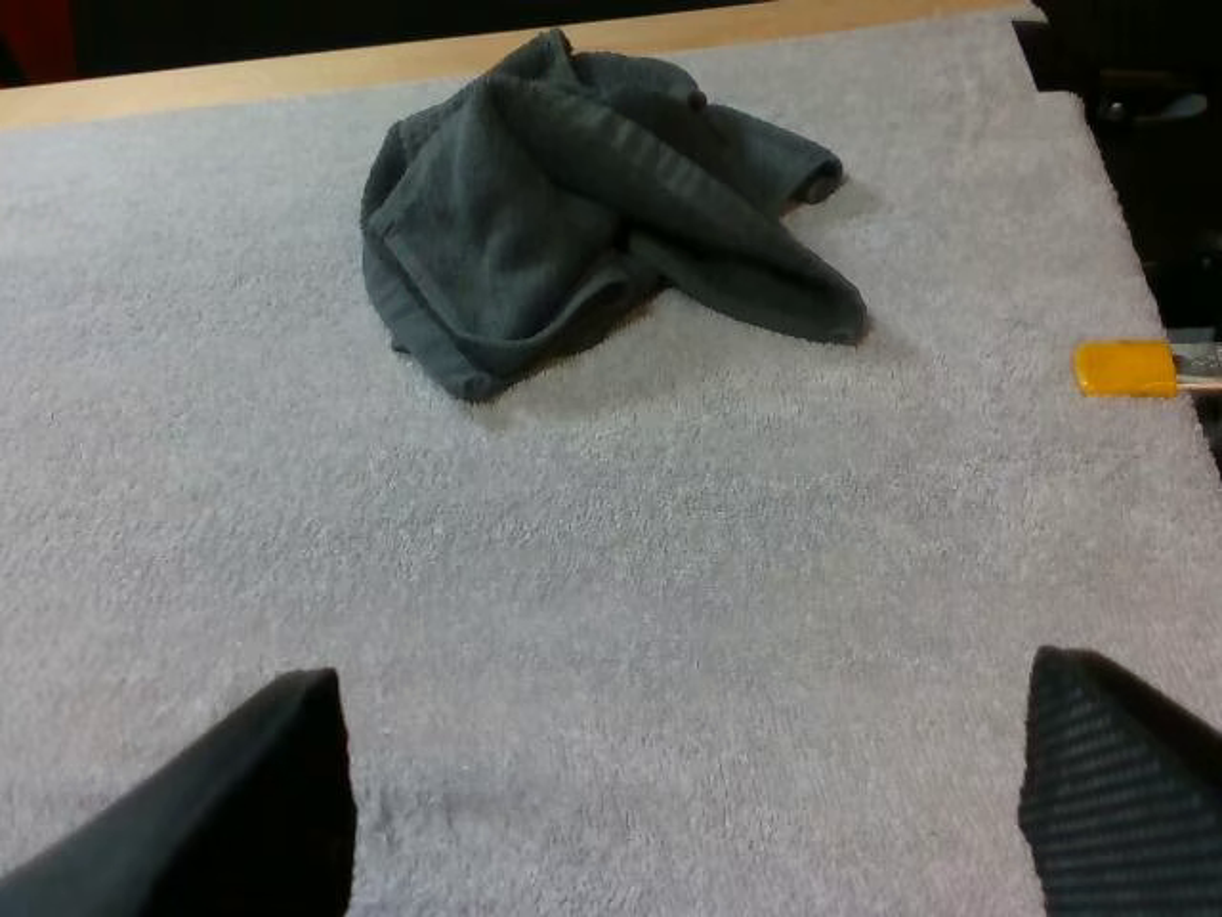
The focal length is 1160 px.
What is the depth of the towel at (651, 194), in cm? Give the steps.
True span: about 22.9 cm
Opposite edges: (361, 239), (841, 165)
Span in the image = sqrt((841 - 361)^2 + (239 - 165)^2) = 486 px
Distance from the camera = focal length * true span / span in the image = 1160 * 22.9 / 486 = 54.7 cm
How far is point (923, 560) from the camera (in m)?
0.402
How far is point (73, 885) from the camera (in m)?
0.070
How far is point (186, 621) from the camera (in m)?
0.427
